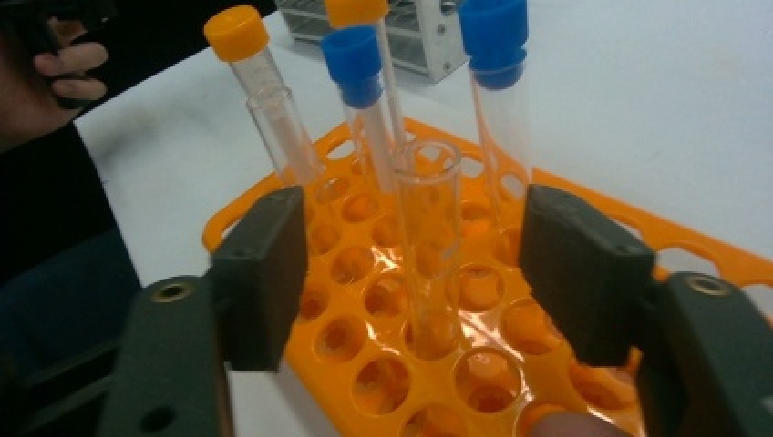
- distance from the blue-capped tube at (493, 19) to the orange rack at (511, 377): 9.7 cm
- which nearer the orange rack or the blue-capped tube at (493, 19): the blue-capped tube
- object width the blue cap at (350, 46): 1.4 cm
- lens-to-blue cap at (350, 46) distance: 10.6 cm
